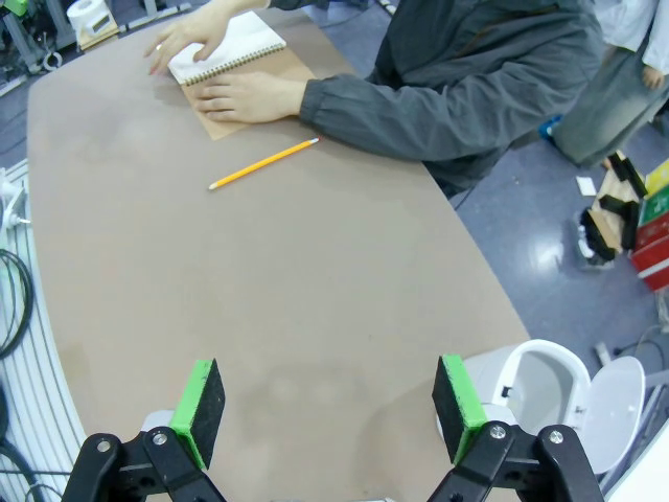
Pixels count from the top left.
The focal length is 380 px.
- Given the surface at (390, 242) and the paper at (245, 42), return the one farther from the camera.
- The paper at (245, 42)
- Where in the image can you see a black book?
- Not in view
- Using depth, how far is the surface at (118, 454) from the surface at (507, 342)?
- 506 mm
